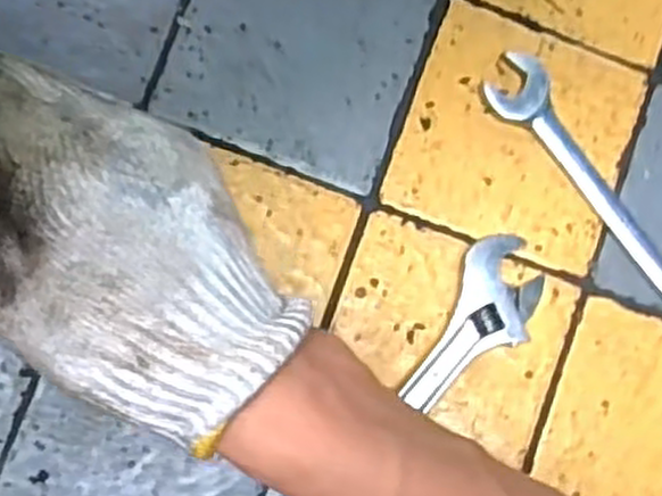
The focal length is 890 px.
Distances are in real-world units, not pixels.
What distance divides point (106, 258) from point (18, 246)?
0.112ft

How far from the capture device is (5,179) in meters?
0.259

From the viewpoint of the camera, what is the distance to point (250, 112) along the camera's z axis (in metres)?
0.574

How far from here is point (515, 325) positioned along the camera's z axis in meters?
0.558

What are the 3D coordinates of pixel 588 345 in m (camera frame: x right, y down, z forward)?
(0.170, 0.064, 0.575)

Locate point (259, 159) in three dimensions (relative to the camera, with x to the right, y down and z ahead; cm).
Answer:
(-4.5, -5.5, 57.4)

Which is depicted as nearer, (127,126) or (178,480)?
(127,126)

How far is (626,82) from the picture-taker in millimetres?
603

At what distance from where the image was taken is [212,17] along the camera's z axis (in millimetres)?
581

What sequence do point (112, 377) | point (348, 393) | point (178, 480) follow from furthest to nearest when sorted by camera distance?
1. point (178, 480)
2. point (348, 393)
3. point (112, 377)

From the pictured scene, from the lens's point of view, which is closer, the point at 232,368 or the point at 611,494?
the point at 232,368

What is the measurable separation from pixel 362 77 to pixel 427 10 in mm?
63

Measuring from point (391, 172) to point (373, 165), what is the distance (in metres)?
0.013

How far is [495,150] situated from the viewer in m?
0.586

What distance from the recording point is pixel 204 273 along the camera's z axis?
27.3cm

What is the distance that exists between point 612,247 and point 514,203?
7.3cm

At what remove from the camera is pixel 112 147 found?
0.873 ft

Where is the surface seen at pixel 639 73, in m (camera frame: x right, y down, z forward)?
(0.209, -0.117, 0.605)

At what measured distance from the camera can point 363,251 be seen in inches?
22.38

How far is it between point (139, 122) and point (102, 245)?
0.150ft

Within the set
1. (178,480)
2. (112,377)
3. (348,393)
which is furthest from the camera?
(178,480)

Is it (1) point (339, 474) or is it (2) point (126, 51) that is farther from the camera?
(2) point (126, 51)

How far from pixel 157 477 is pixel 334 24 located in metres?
0.308
